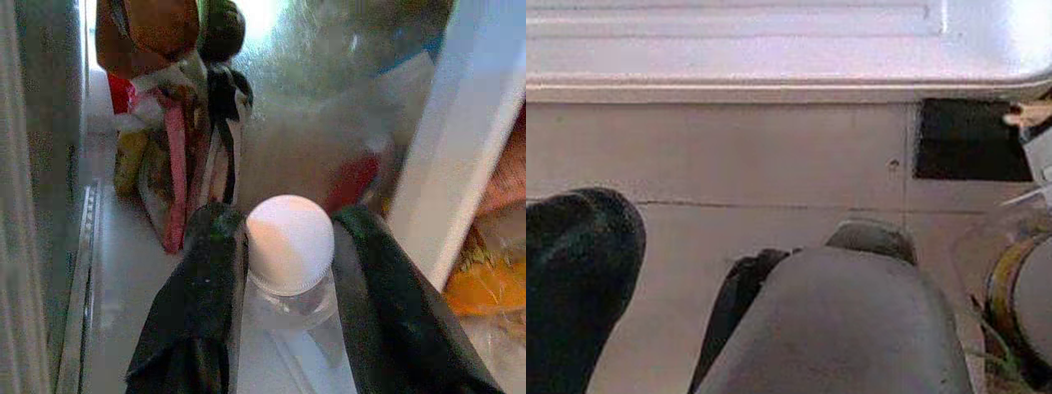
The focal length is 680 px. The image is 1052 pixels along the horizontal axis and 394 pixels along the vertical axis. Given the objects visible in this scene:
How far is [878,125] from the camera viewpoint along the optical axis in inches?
21.82

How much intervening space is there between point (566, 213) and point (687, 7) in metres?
0.428

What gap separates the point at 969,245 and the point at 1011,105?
11.9cm

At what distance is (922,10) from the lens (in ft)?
1.555

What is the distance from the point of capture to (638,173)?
0.574 metres

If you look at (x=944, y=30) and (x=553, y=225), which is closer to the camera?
(x=553, y=225)

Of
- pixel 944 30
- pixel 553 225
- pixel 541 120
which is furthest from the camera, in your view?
pixel 541 120

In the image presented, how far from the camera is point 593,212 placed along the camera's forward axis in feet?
0.304

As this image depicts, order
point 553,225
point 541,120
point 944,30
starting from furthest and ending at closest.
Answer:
point 541,120, point 944,30, point 553,225

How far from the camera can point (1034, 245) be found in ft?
1.508

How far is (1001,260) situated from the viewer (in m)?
0.506

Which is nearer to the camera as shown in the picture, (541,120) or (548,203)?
(548,203)

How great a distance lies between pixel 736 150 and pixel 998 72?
0.222 m

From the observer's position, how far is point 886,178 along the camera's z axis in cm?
55.3

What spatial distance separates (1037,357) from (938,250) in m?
0.120

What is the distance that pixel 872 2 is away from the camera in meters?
0.478

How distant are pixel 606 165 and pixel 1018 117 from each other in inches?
13.22

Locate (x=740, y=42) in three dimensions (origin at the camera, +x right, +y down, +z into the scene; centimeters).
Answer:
(-3.6, -11.3, 48.6)

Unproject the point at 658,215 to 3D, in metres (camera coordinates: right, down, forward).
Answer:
(-0.109, 0.014, 0.571)

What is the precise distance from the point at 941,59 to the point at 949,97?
0.113 ft

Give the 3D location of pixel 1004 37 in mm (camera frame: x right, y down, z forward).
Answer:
(152, -113, 463)

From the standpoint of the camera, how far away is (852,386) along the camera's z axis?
139 millimetres

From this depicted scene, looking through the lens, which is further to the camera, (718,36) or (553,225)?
(718,36)
